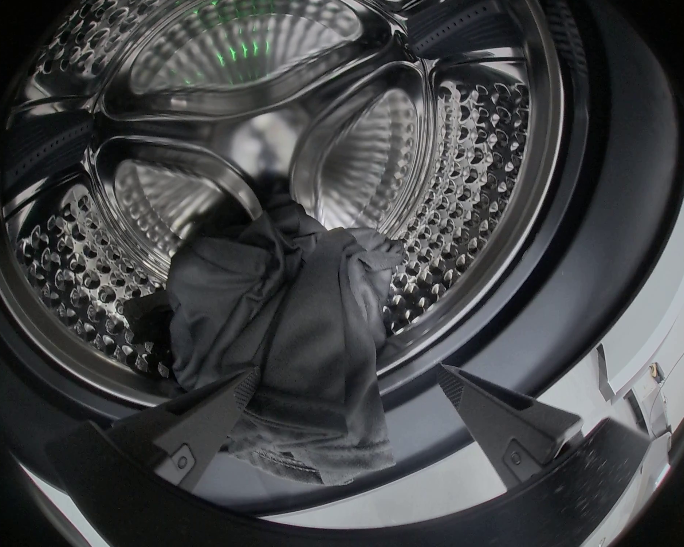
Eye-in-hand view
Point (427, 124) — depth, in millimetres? 238 mm
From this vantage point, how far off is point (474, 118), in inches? 6.4 in
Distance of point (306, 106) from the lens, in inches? 6.5 in
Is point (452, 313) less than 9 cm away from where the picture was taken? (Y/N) N
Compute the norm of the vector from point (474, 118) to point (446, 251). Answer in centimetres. 18.7 cm
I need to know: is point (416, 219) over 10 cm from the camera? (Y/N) Y
